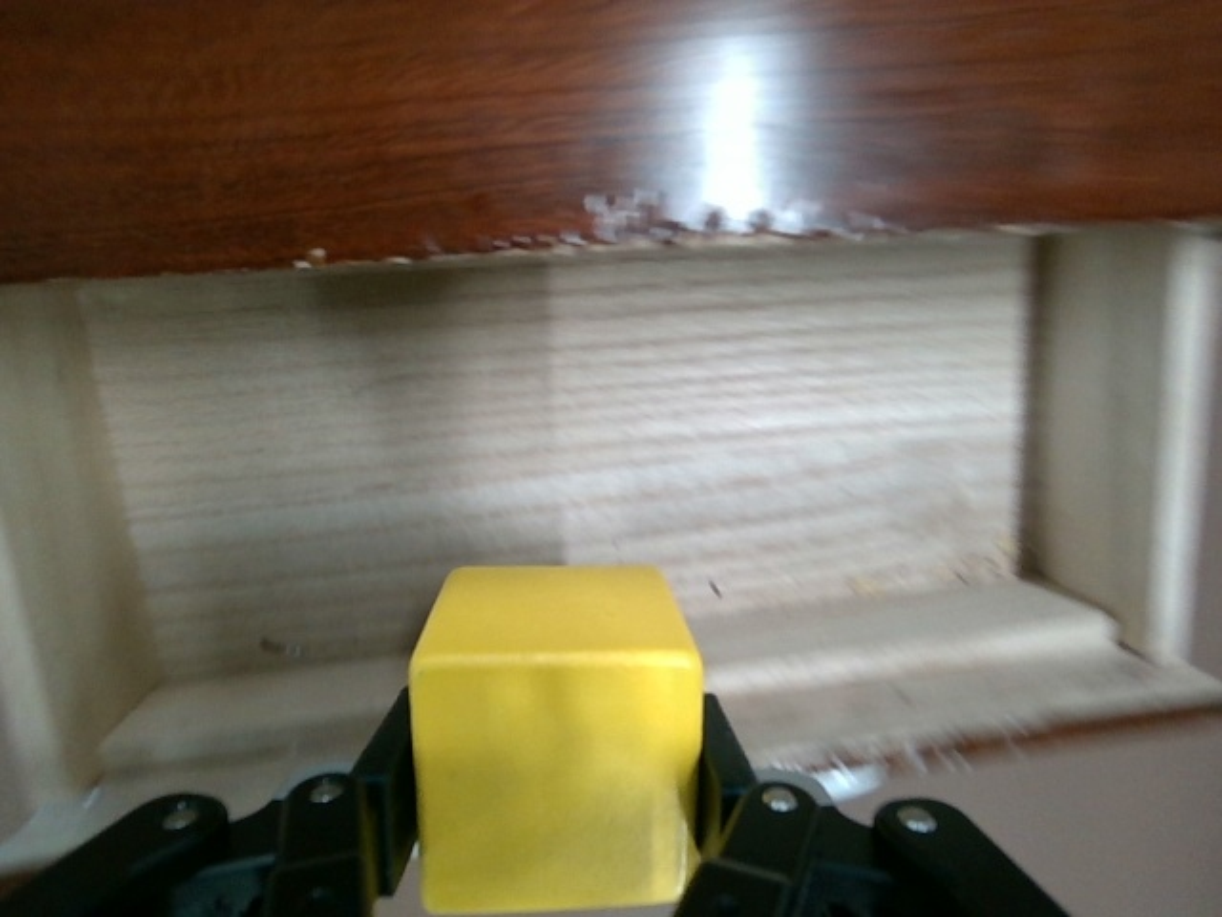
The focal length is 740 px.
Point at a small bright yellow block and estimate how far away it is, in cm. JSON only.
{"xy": [554, 677], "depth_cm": 12.8}
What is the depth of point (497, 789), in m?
0.129
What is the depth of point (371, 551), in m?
0.240
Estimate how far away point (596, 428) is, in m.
0.241
